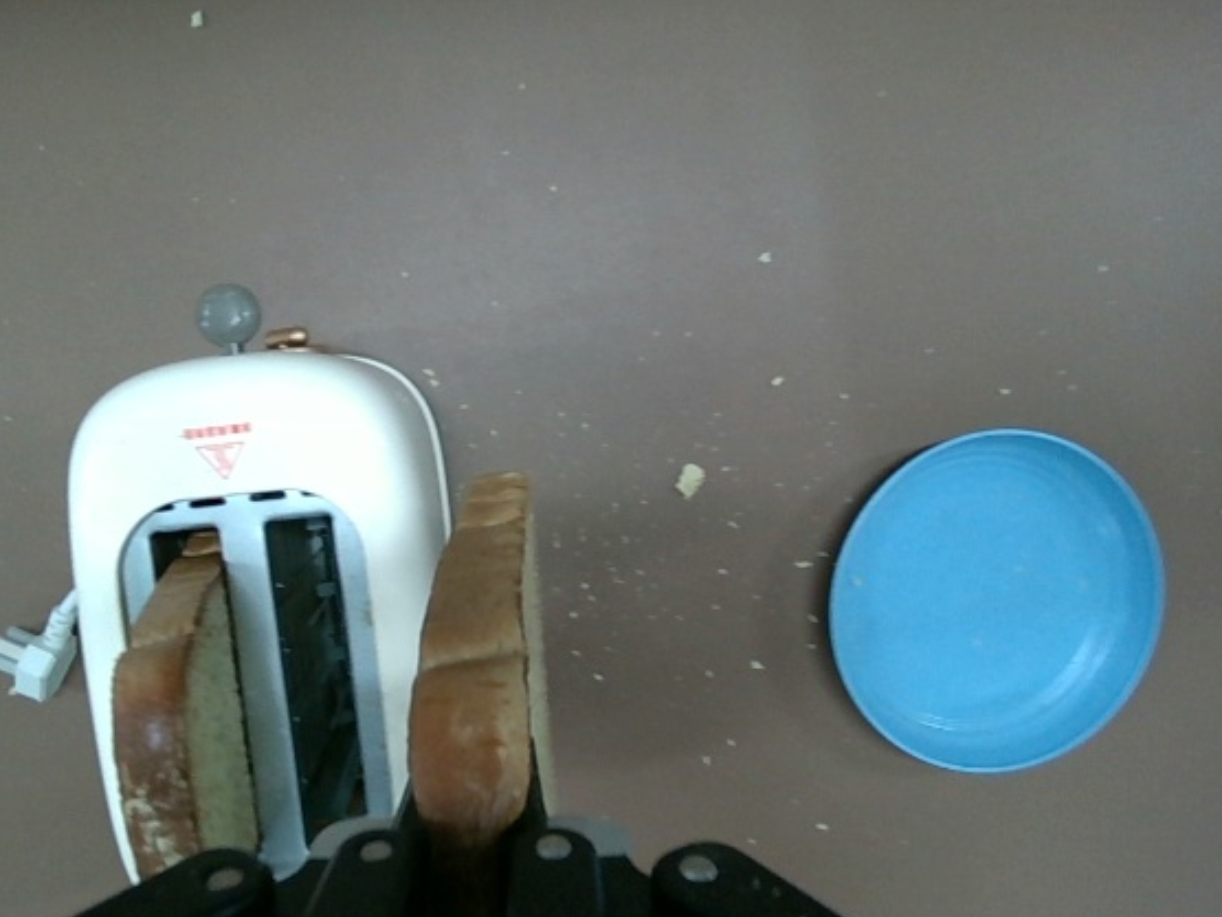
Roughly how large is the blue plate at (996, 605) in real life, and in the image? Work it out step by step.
True size ~ 19.6 cm
Edge pixels: (997, 432), (997, 770)
Apparent size = 770 - 432 = 338 px
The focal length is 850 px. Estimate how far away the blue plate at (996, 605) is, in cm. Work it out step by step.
Depth = focal length * true size / apparent size = 850 * 19.6 / 338 = 49.3 cm
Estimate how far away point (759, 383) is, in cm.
48.2
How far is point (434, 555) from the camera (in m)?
0.335
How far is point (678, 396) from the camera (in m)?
0.479
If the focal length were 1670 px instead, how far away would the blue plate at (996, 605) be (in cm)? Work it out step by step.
Depth = focal length * true size / apparent size = 1670 * 19.6 / 338 = 96.8 cm
